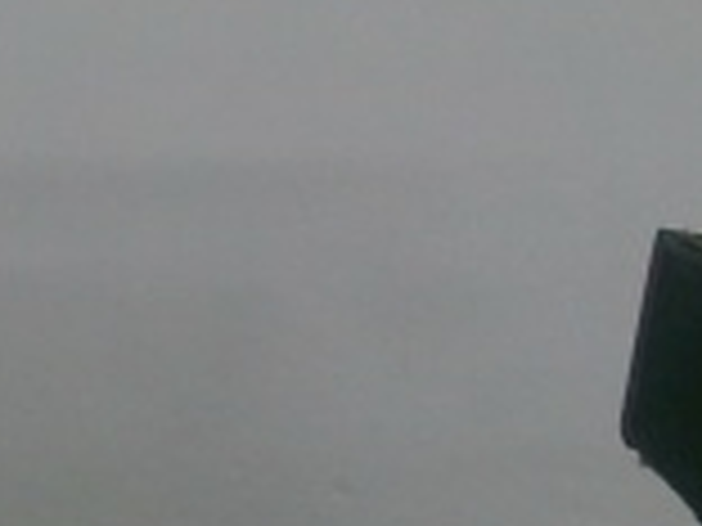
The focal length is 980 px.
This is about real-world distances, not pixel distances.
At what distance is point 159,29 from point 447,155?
0.06 m

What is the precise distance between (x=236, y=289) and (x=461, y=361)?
0.122 ft

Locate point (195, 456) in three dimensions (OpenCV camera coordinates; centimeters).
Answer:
(-2.3, 2.9, 14.2)

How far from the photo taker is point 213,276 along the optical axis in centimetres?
16.2

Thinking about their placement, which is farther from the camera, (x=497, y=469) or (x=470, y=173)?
(x=470, y=173)

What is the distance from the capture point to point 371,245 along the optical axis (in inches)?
6.79

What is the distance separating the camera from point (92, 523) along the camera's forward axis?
13.3 cm

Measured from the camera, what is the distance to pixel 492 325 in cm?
16.7

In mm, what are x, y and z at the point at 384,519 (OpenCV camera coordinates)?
(4, 37, 143)

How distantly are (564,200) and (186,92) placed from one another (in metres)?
0.07

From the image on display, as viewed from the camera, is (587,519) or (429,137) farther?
(429,137)

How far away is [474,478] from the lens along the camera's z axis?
150mm

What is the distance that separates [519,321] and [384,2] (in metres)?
0.08

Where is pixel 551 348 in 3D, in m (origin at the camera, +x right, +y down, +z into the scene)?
(0.031, 0.014, 0.167)

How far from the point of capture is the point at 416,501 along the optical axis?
5.76 inches

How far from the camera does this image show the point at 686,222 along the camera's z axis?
19.0 cm

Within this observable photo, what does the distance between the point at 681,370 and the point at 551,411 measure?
0.06 m

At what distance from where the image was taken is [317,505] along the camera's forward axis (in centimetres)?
14.2

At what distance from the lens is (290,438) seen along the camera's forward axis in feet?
0.48

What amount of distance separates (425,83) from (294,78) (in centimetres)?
2.6

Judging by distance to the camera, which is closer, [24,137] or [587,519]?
[587,519]
